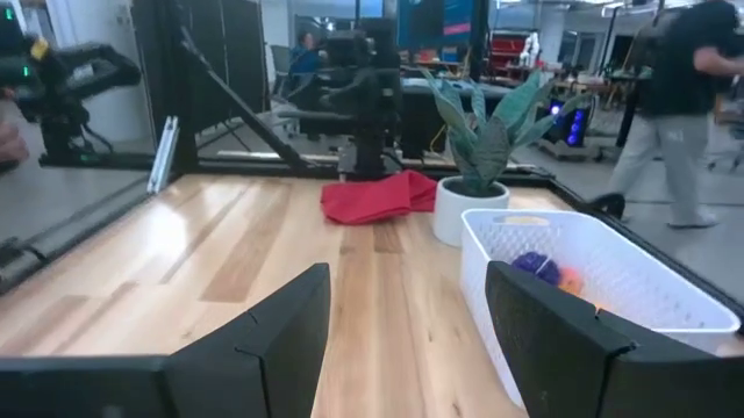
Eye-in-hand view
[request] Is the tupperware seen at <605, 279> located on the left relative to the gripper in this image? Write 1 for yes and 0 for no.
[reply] 0
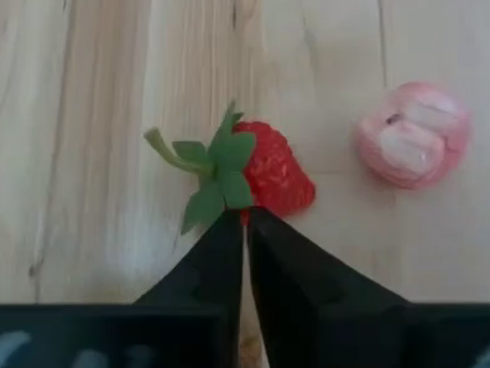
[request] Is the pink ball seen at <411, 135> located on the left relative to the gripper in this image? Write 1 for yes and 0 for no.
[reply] 0
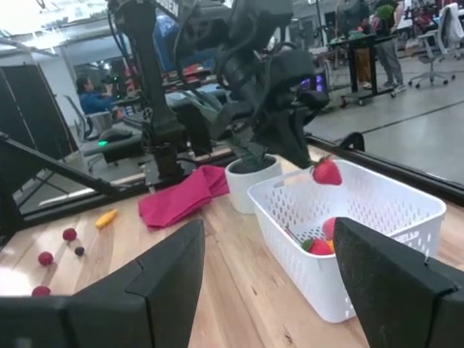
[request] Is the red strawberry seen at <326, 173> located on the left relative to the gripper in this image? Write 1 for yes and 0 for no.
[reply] 0
